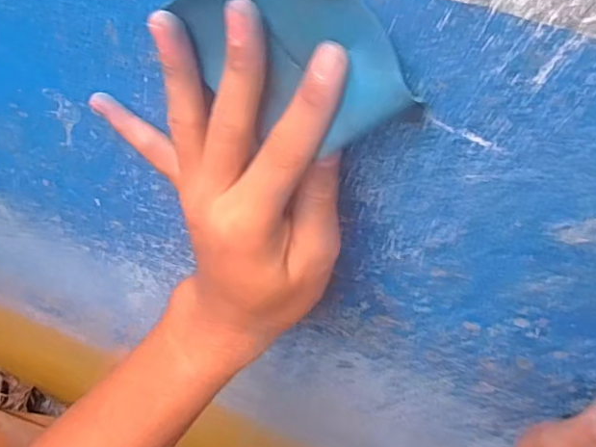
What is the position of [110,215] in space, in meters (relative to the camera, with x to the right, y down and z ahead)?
(-0.136, -0.006, 0.400)

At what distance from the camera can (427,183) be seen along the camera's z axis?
264mm

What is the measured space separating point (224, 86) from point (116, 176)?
0.152 metres

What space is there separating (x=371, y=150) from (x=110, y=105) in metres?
0.128

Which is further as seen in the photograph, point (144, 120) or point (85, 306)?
point (85, 306)

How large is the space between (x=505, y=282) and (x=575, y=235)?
0.056 meters

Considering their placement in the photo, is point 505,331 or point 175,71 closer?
point 175,71

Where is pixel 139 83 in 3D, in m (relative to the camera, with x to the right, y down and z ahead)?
(-0.077, -0.067, 0.264)

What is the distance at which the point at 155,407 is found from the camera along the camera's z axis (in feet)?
1.024

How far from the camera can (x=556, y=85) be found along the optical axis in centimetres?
20.2

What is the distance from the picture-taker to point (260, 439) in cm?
140.1

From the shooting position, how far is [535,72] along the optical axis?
0.200m

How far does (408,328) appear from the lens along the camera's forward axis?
390mm

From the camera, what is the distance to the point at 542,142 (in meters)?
0.225

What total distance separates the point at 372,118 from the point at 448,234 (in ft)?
0.326

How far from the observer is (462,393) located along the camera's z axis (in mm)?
445

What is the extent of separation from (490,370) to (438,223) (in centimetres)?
15.7

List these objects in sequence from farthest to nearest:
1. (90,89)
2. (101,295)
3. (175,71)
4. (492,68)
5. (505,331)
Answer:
(101,295) → (505,331) → (90,89) → (175,71) → (492,68)

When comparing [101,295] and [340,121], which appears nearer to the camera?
[340,121]

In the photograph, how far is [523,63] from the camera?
0.198 metres

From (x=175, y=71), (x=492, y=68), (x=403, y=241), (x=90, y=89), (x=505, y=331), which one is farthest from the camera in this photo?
(x=505, y=331)

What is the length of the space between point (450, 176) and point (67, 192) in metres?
0.262

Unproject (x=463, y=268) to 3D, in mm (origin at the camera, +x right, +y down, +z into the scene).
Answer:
(79, 21, 311)
